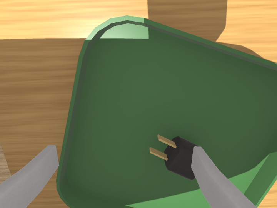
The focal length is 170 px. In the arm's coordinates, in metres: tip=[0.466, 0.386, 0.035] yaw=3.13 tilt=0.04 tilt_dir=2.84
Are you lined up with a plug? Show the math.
Plug: at (177, 156)
Going straight down, the gripper lands at: (127, 128)
Offset right in the image ≈ 0.036 m
Offset up in the image ≈ -0.011 m
Image right, in the arm's axes = (cos(yaw), sin(yaw)) = (cos(3.13), sin(3.13)) = (-1.000, 0.012)
Image up, in the arm's axes = (-sin(yaw), cos(yaw)) = (-0.012, -1.000)
Move = offset right × image right + offset up × image up = 0.036 × (-1.000, 0.012) + (-0.011) × (-0.012, -1.000) = (-0.036, 0.011) m
Goal = tip + move = (0.466, 0.386) + (-0.036, 0.011) = (0.430, 0.397) m
Distance to move = √((-0.036)² + 0.011²) = 0.038 m
Lined up (within 0.02 m)? 0.038 ≥ 0.02, so no
